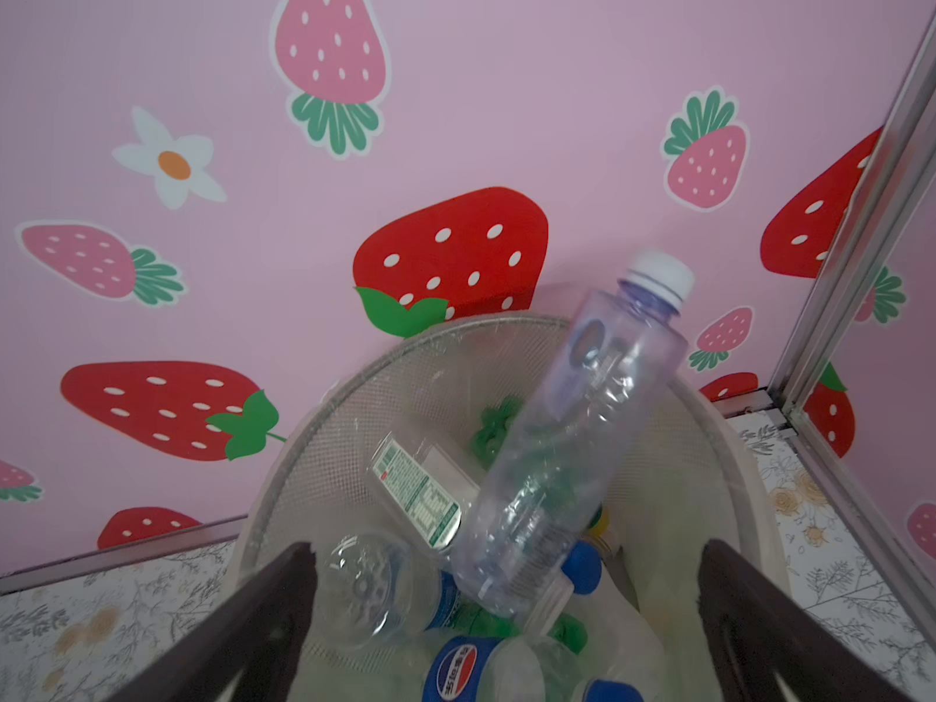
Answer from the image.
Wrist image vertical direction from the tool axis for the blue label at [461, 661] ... down
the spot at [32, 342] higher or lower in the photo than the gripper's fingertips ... higher
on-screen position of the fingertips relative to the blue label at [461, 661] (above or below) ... above
